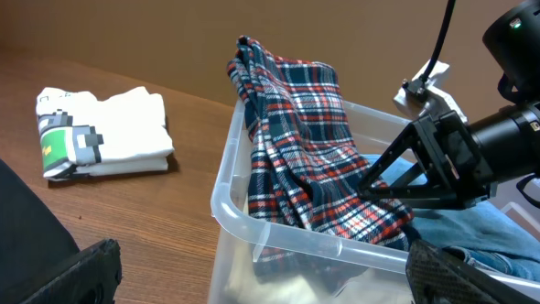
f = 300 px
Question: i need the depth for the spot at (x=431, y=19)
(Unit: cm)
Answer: approximately 52.0 centimetres

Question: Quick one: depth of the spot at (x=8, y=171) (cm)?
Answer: approximately 28.3 centimetres

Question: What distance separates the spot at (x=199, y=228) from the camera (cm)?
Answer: approximately 32.3 centimetres

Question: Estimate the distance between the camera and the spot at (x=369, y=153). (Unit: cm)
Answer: approximately 43.6 centimetres

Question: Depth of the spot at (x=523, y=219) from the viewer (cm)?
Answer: approximately 36.1 centimetres

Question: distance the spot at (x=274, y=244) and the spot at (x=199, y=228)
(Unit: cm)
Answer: approximately 18.7 centimetres

